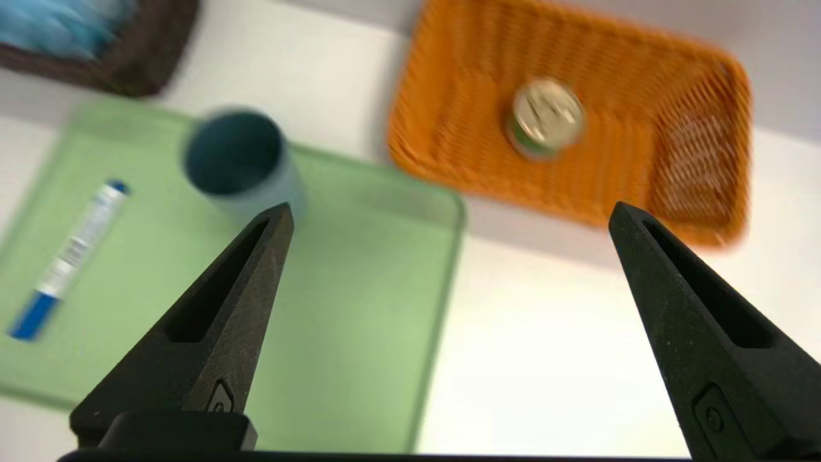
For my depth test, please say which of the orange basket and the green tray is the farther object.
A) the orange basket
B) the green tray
A
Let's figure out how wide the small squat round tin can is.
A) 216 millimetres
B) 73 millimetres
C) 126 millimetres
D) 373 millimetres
B
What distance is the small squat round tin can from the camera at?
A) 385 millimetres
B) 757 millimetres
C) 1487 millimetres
A
